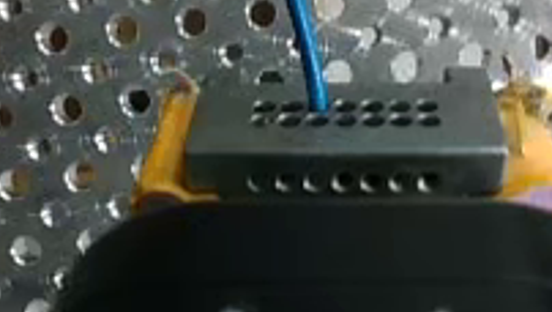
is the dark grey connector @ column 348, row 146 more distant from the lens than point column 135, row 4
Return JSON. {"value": false}
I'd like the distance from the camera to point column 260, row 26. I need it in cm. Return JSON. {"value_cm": 24}
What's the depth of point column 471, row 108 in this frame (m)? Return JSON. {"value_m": 0.13}
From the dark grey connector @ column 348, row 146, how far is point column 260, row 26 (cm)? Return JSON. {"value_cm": 13}
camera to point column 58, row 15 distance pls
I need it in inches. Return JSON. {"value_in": 9}
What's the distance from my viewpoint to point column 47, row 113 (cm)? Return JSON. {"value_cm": 24}
